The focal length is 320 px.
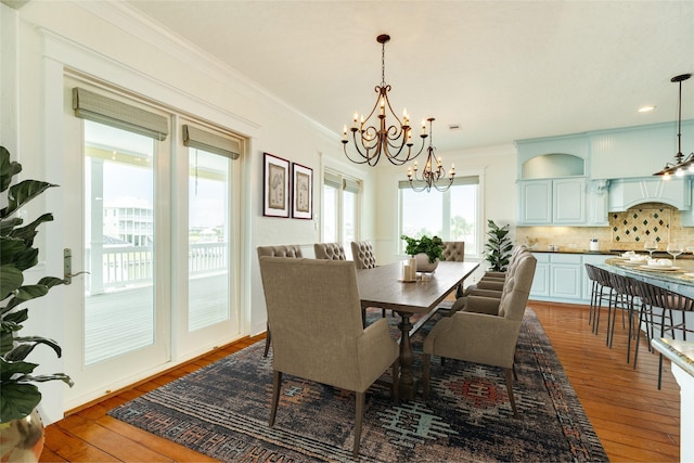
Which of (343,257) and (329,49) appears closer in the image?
(329,49)

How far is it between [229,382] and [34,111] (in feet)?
7.06

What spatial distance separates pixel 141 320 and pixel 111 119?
1.54m

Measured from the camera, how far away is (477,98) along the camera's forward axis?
374cm

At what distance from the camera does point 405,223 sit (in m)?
6.79

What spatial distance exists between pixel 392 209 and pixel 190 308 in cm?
473

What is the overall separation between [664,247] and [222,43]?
21.5 ft

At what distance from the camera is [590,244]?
5336mm

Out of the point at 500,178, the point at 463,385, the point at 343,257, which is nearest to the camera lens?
the point at 463,385

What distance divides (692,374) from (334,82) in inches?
133

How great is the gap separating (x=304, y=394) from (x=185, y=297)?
1.42 metres

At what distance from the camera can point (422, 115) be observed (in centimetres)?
431

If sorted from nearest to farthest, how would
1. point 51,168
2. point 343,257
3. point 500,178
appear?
point 51,168
point 343,257
point 500,178

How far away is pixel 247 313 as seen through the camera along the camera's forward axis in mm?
3537

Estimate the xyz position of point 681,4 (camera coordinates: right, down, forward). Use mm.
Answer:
(2275, -1542, 2172)

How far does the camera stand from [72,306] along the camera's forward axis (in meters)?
2.10

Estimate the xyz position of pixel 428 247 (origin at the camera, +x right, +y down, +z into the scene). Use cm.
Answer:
(82, 16, 321)

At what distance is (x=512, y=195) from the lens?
228 inches

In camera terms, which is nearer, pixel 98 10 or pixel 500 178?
pixel 98 10

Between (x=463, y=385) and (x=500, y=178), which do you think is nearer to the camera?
(x=463, y=385)

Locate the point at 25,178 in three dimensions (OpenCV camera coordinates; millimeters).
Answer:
(-1843, -305, 1830)

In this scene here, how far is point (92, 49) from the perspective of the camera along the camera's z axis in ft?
6.97

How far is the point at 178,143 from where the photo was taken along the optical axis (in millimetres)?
2799
